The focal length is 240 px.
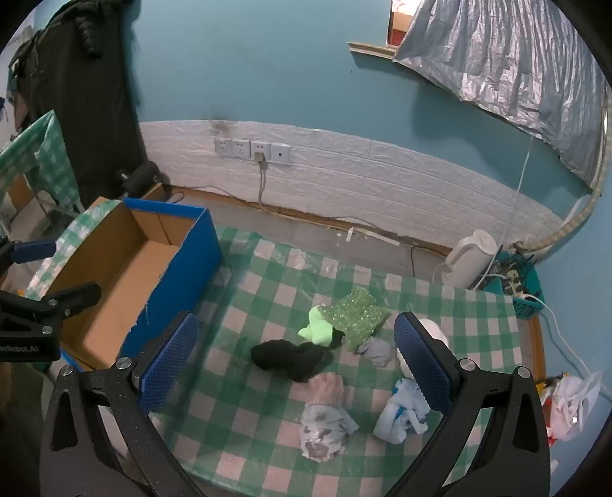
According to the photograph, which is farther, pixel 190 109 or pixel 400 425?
pixel 190 109

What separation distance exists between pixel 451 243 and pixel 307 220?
65.2cm

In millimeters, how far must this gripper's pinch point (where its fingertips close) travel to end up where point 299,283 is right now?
258

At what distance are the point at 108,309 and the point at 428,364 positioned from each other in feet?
1.563

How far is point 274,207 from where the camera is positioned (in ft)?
3.434

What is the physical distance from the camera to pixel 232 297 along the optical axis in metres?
0.348

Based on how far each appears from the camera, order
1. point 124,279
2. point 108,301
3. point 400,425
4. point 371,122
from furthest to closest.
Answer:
point 371,122, point 124,279, point 108,301, point 400,425

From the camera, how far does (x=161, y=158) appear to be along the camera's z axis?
1.024 metres

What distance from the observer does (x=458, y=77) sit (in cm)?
40.1

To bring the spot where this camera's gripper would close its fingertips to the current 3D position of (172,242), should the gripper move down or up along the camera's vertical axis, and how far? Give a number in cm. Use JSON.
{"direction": "up", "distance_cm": 4.7}

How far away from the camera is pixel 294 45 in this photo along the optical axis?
527 mm

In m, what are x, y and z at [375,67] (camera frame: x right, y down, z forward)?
(0.233, -0.530, 0.518)

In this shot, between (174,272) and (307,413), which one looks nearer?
(307,413)

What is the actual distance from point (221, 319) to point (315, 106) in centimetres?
68.8

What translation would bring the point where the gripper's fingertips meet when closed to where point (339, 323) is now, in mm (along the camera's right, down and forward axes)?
(58, 67, 180)

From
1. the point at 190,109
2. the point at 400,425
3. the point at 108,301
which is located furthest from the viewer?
the point at 190,109

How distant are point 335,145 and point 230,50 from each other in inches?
20.35

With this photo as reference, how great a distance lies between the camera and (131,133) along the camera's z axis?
0.869 m

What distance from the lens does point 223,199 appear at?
1.094m

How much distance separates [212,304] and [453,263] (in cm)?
80.9

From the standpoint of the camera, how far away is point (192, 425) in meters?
0.218

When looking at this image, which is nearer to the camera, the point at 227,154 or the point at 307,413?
the point at 307,413

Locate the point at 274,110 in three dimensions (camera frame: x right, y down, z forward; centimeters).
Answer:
(-7.7, -47.8, 72.2)

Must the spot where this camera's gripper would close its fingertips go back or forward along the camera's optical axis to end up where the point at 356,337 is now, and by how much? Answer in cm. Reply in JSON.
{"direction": "forward", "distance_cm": 17.2}

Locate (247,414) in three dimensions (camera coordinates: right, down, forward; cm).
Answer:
(-6.3, 21.7, 24.8)

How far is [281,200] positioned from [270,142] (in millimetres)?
272

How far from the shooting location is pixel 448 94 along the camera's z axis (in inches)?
19.21
